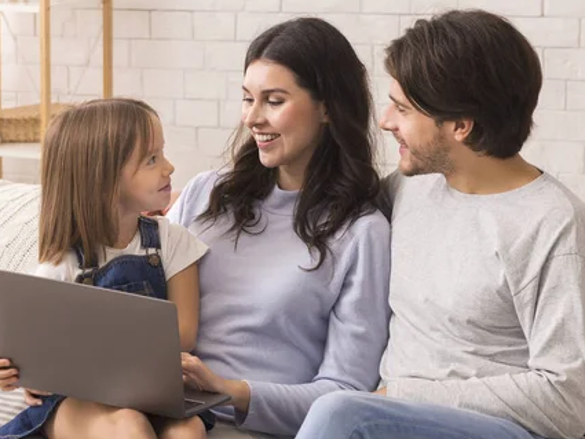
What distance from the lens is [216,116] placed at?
6.74 meters

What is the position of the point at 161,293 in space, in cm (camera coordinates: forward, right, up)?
(355, -21, -12)

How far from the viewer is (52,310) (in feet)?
10.1

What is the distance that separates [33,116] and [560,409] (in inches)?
146

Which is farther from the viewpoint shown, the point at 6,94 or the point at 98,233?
the point at 6,94

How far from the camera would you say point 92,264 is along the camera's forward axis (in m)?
3.48

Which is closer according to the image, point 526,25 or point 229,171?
point 229,171

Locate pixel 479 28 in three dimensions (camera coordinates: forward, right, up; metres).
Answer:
(3.28, 0.28, 0.29)

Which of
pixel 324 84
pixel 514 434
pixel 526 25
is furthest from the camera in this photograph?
pixel 526 25

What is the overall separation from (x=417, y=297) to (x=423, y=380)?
0.18m

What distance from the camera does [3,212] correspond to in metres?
4.16

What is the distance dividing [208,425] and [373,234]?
0.43m

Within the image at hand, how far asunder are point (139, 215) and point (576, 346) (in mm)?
874

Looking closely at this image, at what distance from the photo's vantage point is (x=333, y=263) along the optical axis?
11.7 feet

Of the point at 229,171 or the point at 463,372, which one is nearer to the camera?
the point at 463,372

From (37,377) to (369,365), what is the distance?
1.92 ft

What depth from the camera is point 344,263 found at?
3.55 m

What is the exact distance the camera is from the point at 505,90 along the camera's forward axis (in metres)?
3.31

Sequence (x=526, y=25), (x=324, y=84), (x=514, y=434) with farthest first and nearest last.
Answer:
(x=526, y=25)
(x=324, y=84)
(x=514, y=434)

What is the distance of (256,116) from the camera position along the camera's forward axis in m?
3.61

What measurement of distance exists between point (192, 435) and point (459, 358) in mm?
422

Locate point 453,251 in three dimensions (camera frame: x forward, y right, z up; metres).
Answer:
(3.31, 0.25, -0.05)

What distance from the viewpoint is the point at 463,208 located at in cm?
336
